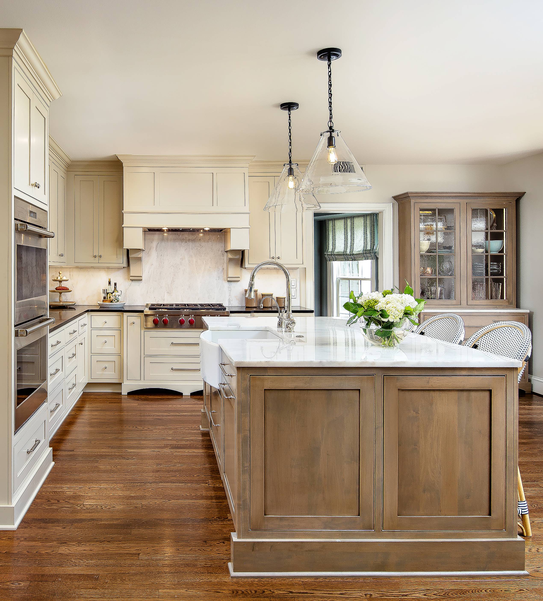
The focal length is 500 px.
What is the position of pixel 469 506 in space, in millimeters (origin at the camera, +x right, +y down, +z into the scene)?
(808, 839, 2023)

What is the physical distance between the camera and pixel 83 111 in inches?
150

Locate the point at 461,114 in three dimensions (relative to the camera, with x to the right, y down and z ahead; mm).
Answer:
(1509, -1481, 3943)

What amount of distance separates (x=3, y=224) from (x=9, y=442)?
1.06 meters

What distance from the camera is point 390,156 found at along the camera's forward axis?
5.28 meters

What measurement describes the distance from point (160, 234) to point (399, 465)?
14.3 feet

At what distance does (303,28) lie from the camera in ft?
8.45

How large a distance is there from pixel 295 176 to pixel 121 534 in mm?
2351

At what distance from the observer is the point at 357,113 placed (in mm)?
3900

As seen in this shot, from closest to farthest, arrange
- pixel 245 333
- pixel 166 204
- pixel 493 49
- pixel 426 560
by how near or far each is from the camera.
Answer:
pixel 426 560, pixel 493 49, pixel 245 333, pixel 166 204

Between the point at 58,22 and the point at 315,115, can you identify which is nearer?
the point at 58,22

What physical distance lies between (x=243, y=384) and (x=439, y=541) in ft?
3.33

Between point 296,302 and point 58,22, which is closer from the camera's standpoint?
point 58,22

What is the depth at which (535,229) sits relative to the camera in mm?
5316

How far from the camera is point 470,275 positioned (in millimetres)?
5469

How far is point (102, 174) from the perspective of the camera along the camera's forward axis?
547cm

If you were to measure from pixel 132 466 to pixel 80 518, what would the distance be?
0.70m

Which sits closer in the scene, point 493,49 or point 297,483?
point 297,483

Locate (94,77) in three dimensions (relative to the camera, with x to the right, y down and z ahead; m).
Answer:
(-1.14, -1.44, 3.19)

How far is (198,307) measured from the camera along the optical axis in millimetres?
5309

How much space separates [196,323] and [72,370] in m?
1.27

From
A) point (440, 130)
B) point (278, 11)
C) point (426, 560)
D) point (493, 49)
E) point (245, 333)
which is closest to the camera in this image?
point (426, 560)

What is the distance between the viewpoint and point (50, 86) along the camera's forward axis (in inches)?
124
